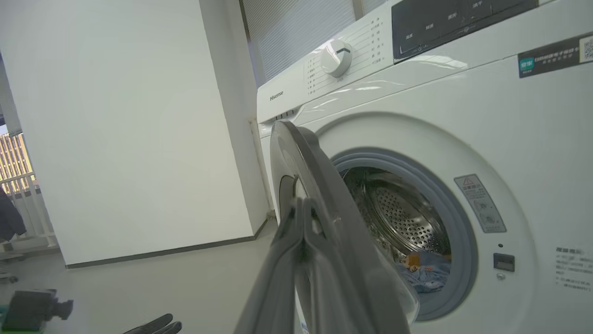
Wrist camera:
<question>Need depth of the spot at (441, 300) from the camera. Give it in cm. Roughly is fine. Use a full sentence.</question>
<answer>Looking through the camera, the spot at (441, 300) is about 35 cm away.</answer>
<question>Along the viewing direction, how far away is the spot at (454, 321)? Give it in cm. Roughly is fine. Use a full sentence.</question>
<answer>The estimated depth of the spot at (454, 321) from the camera is 35 cm.</answer>
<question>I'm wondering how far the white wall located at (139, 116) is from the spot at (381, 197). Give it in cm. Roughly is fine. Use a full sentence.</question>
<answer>A string stretched from the spot at (381, 197) to the white wall located at (139, 116) would measure 170 cm.</answer>
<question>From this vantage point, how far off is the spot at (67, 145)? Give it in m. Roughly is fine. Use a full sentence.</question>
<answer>The estimated depth of the spot at (67, 145) from the camera is 1.60 m.</answer>
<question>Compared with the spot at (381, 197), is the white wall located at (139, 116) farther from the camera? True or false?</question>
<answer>True.</answer>
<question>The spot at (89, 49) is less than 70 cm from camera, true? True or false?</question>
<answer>False.</answer>
